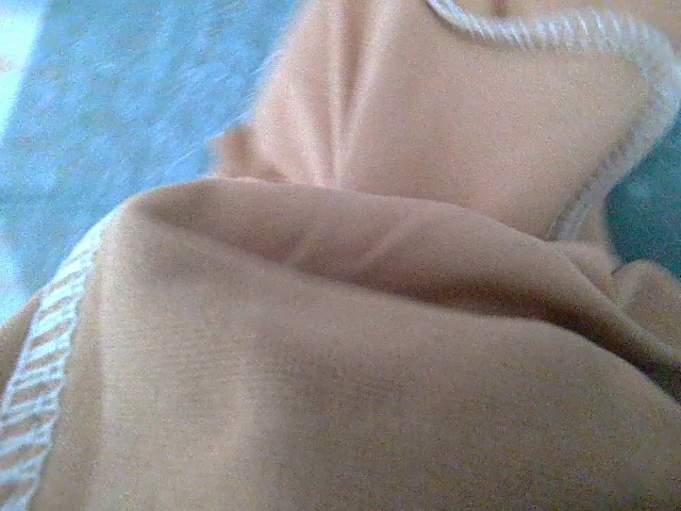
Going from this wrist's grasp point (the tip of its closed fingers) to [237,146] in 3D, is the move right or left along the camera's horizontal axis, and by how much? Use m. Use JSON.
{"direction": "left", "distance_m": 0.055}

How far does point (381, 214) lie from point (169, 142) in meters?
0.21

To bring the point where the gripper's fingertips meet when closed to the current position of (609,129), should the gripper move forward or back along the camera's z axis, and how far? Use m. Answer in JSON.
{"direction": "forward", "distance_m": 0.027}

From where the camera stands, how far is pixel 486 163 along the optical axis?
0.446 ft

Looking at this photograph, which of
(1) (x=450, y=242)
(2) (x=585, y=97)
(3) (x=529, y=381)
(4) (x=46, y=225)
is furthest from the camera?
(4) (x=46, y=225)

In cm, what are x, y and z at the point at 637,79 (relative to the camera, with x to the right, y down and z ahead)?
(8.3, -4.9, 11.7)

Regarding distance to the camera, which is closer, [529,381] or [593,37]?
[529,381]

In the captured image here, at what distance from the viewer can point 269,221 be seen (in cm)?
10.6

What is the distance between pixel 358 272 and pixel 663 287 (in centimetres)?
8.9

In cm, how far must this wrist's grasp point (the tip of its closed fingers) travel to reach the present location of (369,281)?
3.0

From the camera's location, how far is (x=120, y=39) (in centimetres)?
28.9

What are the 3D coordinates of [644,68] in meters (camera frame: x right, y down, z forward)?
(0.084, -0.052, 0.116)

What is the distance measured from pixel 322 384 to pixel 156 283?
4.2 centimetres

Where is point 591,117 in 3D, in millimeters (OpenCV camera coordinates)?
(73, -40, 122)

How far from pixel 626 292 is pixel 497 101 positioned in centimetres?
7.0

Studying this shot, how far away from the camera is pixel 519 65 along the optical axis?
0.435 ft

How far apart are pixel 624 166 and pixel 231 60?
191 millimetres

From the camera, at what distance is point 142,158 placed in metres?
0.30

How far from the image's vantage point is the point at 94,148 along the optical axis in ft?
1.12

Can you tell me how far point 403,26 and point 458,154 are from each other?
5.1 centimetres

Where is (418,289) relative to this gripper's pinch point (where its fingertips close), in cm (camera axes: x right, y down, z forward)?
(1.8, -2.6, 1.0)

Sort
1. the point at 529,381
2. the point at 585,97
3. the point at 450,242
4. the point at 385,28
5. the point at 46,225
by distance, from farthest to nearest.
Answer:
the point at 46,225, the point at 385,28, the point at 585,97, the point at 450,242, the point at 529,381

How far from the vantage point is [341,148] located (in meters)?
0.16

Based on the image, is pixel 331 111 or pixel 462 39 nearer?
pixel 462 39

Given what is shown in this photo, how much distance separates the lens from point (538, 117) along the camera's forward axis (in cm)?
12.9

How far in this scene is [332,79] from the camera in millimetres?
167

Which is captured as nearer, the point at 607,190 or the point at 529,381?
the point at 529,381
